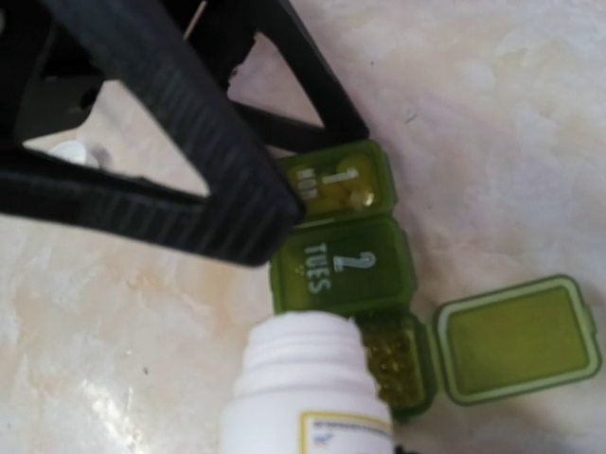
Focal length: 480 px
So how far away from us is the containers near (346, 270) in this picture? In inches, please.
5.4

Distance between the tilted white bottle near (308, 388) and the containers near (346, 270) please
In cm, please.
5.9

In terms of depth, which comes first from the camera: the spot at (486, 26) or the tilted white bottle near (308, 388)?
tilted white bottle near (308, 388)

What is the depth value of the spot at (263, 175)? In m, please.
0.079

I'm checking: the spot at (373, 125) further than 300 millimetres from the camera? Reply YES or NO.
NO

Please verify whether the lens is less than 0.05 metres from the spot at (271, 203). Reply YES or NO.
NO

